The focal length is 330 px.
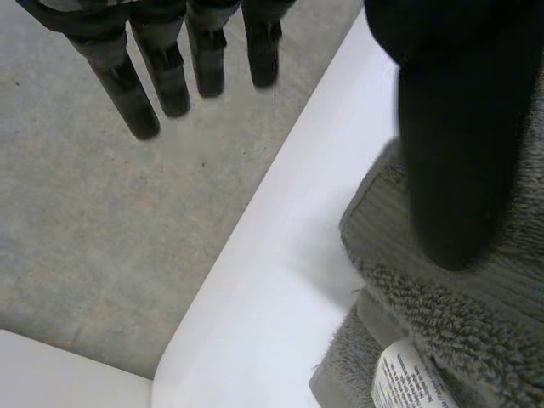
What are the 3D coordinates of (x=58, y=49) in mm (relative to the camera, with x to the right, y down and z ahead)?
(-308, -226, 475)

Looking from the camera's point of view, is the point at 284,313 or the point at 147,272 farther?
the point at 147,272

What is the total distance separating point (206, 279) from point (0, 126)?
37.5 cm

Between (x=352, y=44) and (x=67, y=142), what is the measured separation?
0.465m

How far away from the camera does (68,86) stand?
48.4 centimetres

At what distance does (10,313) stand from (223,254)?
32.9cm

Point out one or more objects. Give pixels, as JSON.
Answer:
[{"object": "white label", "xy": [408, 383]}]

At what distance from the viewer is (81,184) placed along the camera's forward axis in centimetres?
50.6

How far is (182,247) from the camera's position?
55.9 cm

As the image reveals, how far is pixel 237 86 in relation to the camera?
55.3 cm

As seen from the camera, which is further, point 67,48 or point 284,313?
point 67,48

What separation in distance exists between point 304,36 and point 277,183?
0.275 m

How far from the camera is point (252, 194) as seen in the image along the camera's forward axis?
58.1 cm

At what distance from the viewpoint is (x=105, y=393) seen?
475 millimetres

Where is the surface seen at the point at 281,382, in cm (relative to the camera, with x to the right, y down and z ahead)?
(0.7, 13.1, 24.8)

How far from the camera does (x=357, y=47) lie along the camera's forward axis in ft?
1.642

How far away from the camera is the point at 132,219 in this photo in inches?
20.93
